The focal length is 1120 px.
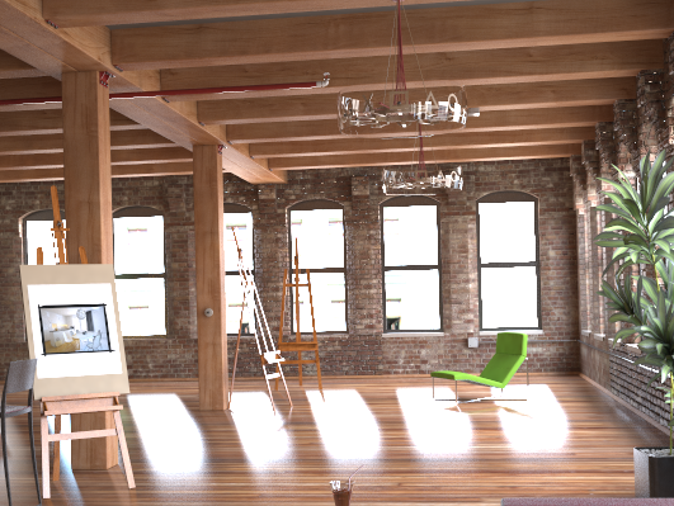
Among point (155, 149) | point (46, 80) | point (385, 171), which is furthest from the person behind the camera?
point (155, 149)

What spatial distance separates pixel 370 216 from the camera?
17608 mm

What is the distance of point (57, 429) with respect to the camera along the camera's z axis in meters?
7.98

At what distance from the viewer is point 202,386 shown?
42.4ft

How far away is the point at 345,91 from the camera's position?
685 cm

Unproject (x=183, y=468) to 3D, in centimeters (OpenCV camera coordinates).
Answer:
(-117, 165, 850)

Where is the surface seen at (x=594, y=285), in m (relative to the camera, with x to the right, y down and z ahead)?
(3.46, 0.45, 15.36)

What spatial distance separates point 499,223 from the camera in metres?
17.6

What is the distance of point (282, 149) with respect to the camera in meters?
14.4

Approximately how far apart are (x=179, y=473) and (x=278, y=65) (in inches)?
149

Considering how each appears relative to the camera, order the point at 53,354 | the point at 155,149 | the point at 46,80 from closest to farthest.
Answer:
the point at 53,354 → the point at 46,80 → the point at 155,149

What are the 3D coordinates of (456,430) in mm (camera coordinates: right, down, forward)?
(1112, 1664, 10554)

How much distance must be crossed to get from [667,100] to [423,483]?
4.02m

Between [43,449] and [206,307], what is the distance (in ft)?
18.5

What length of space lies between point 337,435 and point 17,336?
945cm

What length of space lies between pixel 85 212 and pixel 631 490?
444 cm

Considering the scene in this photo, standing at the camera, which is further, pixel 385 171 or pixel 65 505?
pixel 385 171

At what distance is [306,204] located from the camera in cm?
1792

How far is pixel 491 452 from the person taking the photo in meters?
9.08

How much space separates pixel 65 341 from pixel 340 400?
6.62 m

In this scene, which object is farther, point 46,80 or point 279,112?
point 279,112

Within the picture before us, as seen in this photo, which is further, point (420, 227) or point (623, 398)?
point (420, 227)

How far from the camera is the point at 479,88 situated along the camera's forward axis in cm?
1125
